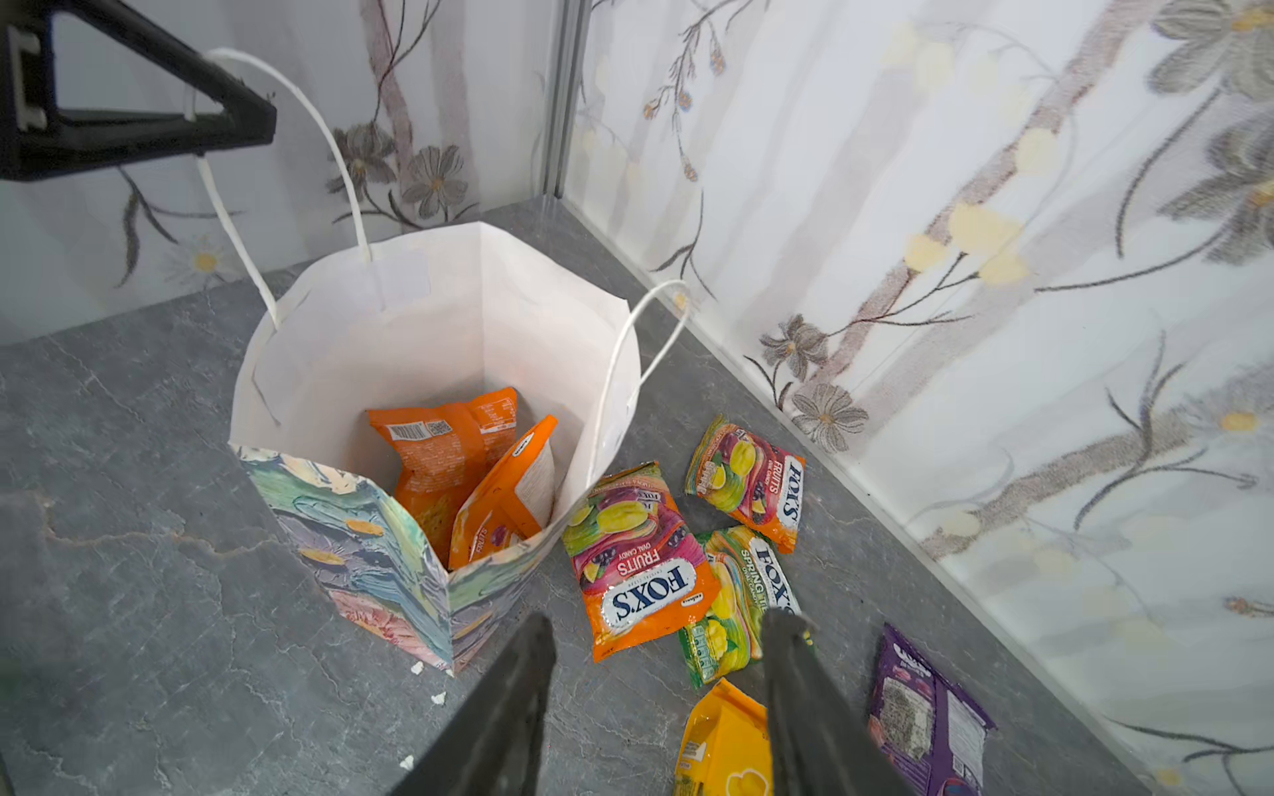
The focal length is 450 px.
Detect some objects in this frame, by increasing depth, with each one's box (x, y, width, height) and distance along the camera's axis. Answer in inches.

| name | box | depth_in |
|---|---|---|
| orange snack packet | [368, 387, 149, 175] | 13.4 |
| orange snack packet | [449, 415, 109, 155] | 13.5 |
| yellow snack packet | [673, 679, 100, 117] | 14.0 |
| orange snack packet | [563, 462, 158, 199] | 17.0 |
| purple snack packet | [869, 624, 126, 172] | 17.5 |
| green candy bag | [679, 525, 121, 162] | 19.3 |
| orange snack packet | [685, 415, 121, 139] | 21.1 |

